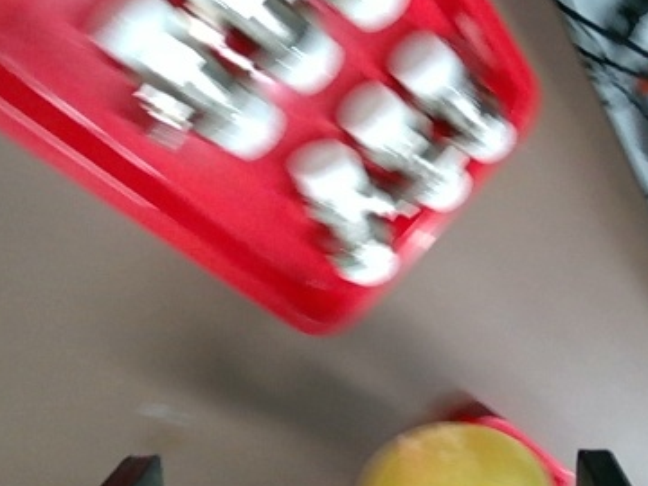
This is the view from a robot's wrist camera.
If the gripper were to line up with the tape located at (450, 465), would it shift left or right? right
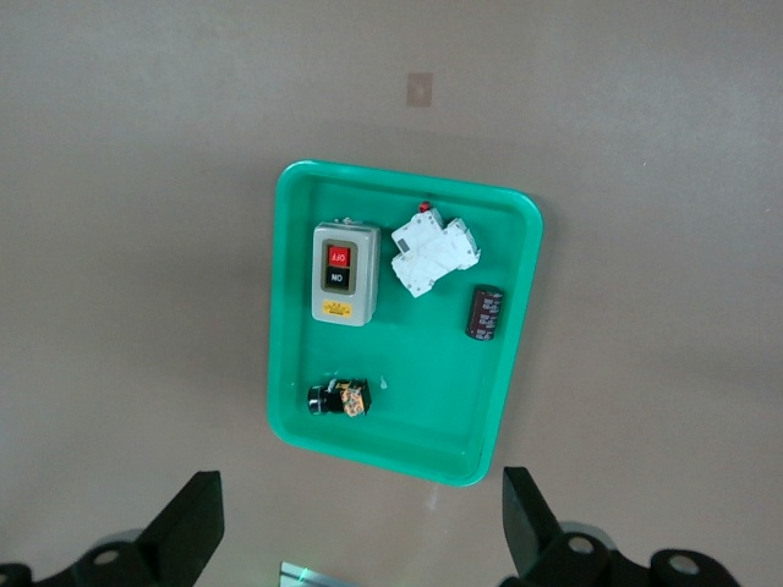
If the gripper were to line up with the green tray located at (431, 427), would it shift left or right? right
